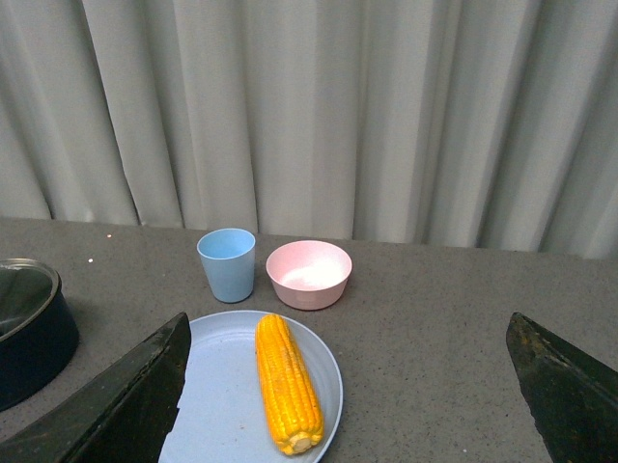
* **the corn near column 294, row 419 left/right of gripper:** Left
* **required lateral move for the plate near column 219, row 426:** Left
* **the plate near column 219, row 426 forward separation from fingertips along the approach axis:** 15 cm
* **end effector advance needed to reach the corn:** 13 cm
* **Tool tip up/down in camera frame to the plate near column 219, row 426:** Down
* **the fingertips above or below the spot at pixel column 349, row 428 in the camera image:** Above
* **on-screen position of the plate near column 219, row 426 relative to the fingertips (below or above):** Below
